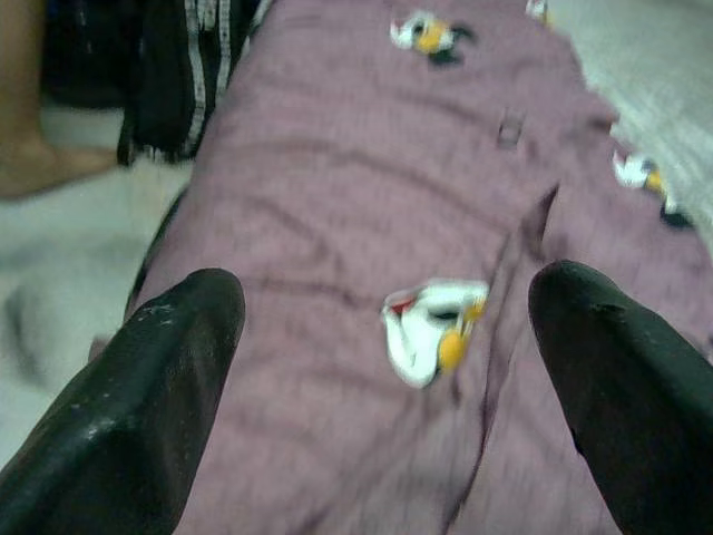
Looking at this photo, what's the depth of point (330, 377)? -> Close to 24.3 cm.
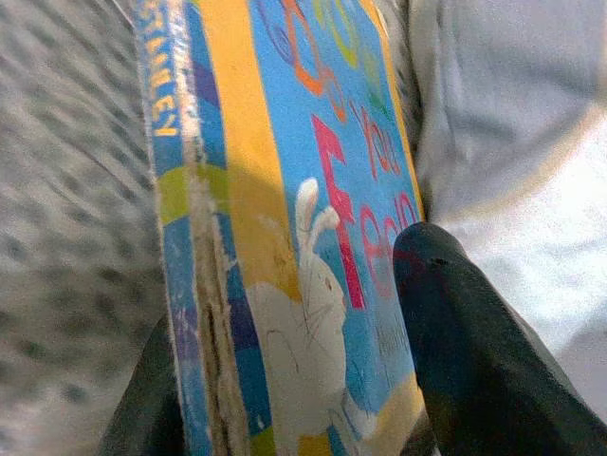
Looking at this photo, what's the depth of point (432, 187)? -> Close to 18.4 cm.
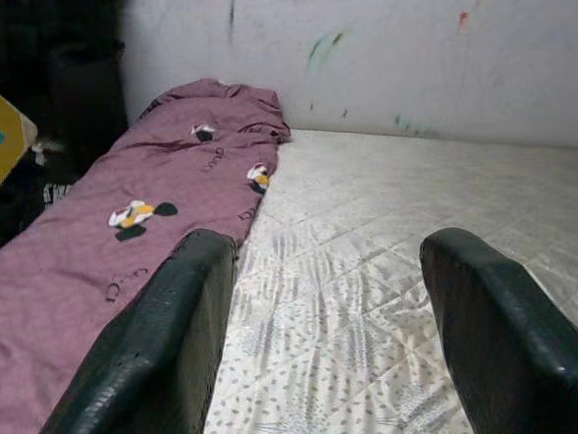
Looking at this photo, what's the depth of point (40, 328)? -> Close to 57.0 cm.
